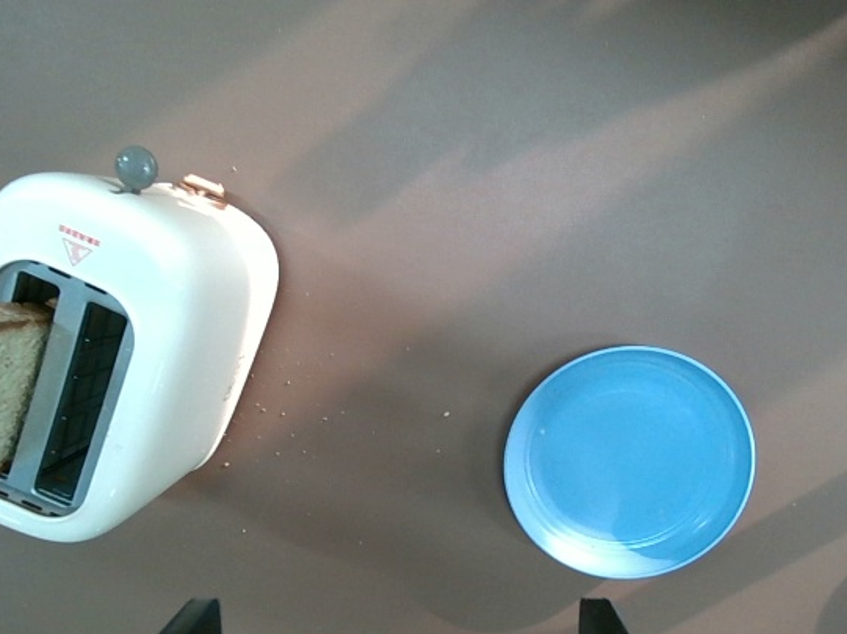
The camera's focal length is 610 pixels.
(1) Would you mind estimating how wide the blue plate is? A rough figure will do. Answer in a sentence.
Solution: From the image, the width of the blue plate is estimated at 0.20 meters.
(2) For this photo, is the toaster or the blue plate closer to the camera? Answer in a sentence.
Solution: When the toaster and the blue plate are compared by distance to the camera, the closer is the toaster.
